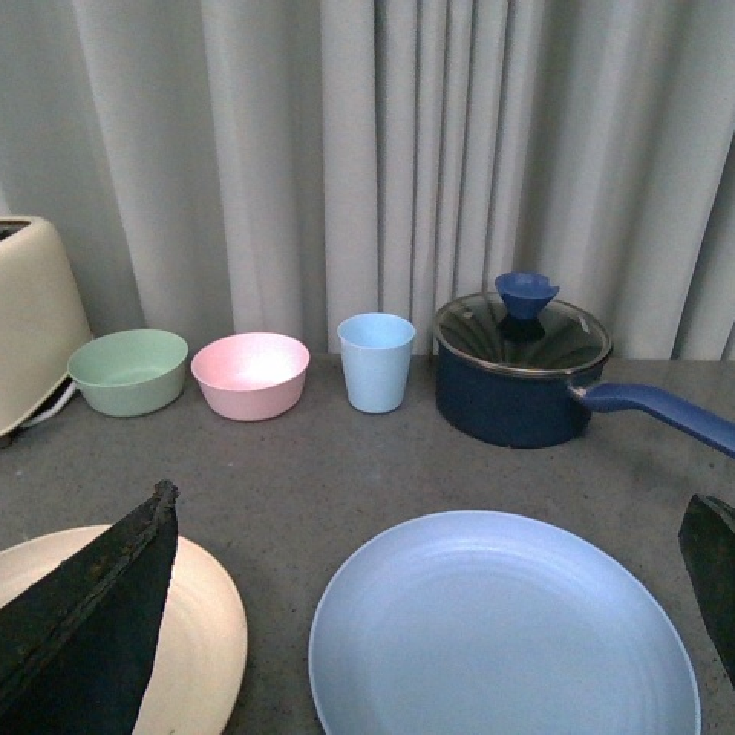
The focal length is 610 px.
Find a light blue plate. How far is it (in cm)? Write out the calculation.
Location: (496, 628)
Edge pixels: (313, 622), (671, 622)
Size in pixels = 671 - 313 = 358 px
Actual size ≈ 22.3 cm
Depth = focal length * actual size / size in pixels = 610 * 22.3 / 358 = 38.0 cm
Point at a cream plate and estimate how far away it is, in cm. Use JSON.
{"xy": [198, 620], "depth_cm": 38.4}
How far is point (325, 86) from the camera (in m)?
0.575
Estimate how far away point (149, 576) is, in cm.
8.8
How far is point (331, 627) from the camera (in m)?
0.378
